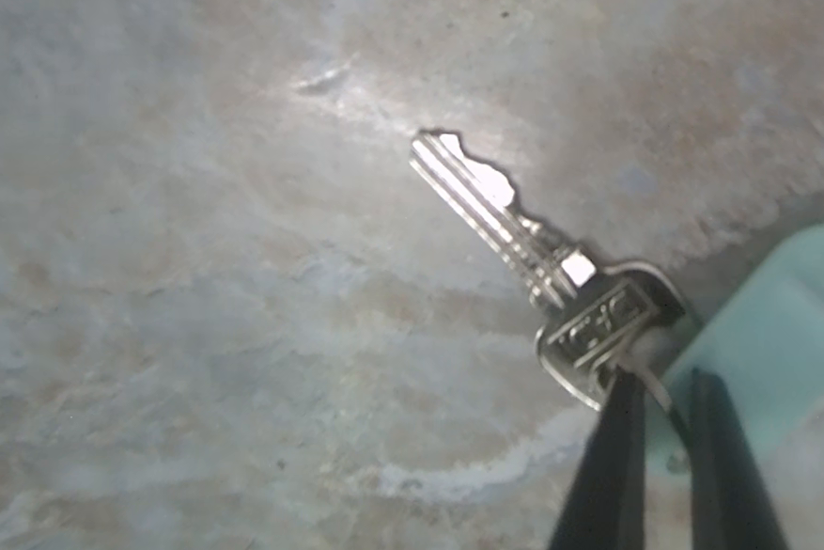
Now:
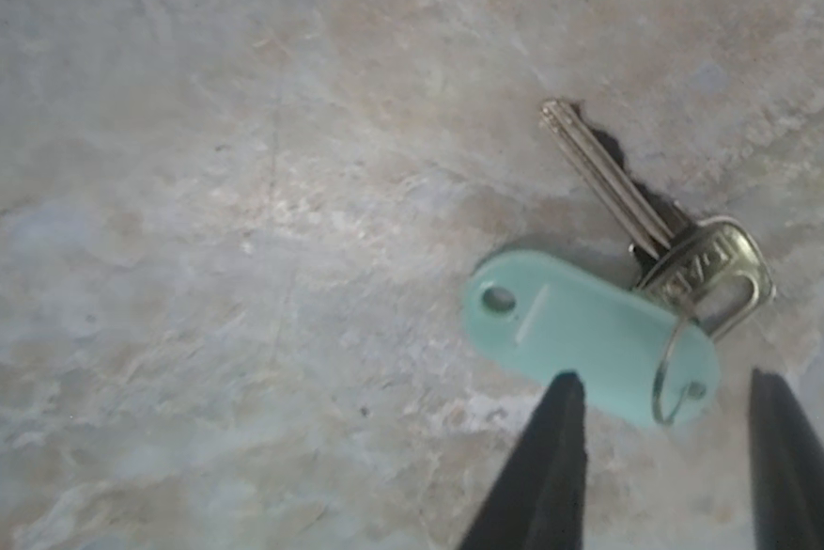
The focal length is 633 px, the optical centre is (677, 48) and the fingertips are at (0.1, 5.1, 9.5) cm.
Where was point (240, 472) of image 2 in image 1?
[170, 500]
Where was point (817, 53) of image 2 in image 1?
[767, 163]
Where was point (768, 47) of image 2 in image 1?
[705, 153]
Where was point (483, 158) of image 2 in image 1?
[382, 244]
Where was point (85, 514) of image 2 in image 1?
[38, 515]
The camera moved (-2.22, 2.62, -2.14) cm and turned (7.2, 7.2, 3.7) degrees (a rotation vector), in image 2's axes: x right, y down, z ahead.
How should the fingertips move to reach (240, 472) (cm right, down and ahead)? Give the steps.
Match in image 1: (170, 500)
Lens distortion: small
With the camera's turn undone = (170, 500) rotated by (-7.2, -7.2, -3.7) degrees = (-10, 750)
Shift in y = 750 - 472 = 278 px
Pixels from centre = 750 - 48 = 702 px
Depth = (focal length * move down - pixels from centre * move ahead) / shift = (633 * 2.62 - 702 * (-2.14)) / 278 = (1658.46 - (-1502.28)) / 278 = 3160.74 / 278 = 11.4 cm
Right of the camera ~ -7.9 cm
Down from the camera ~ 7.1 cm
Offset = (right, down, depth) - fingertips = (-7.9, 7.1, 11.4) - (0.1, 5.1, 9.5) = (-8.0, 2.0, 1.9) cm
Between the fingers? no
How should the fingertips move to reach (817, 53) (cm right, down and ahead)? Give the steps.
Match in image 1: (767, 163)
Lens distortion: small
With the camera's turn undone = (767, 163) rotated by (-7.2, -7.2, -3.7) degrees = (698, 242)
Shift in y = 242 - 53 = 189 px
Pixels from centre = 242 - 48 = 194 px
Depth = (focal length * move down - pixels from centre * move ahead) / shift = (633 * 2.62 - 194 * (-2.14)) / 189 = (1658.46 - (-415.16)) / 189 = 2073.62 / 189 = 11.0 cm
Right of the camera = (x - centre x) * depth / focal length = (817 - 677) * 11.0 / 633 = 2.4 cm
Down from the camera = (y - centre y) * depth / focal length = (53 - 48) * 11.0 / 633 = 0.1 cm
Offset = (right, down, depth) - fingertips = (2.4, 0.1, 11.0) - (0.1, 5.1, 9.5) = (2.3, -5.0, 1.5) cm
Between the fingers? no
